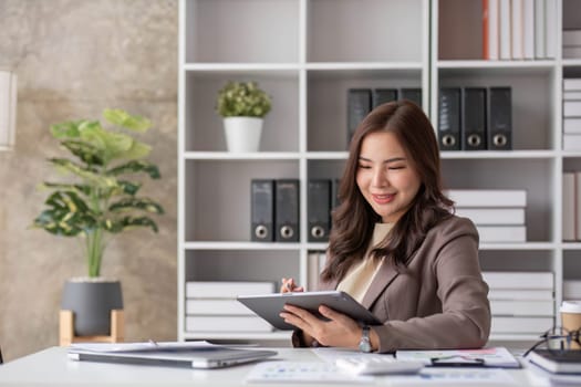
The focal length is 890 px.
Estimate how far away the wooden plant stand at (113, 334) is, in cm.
383.0
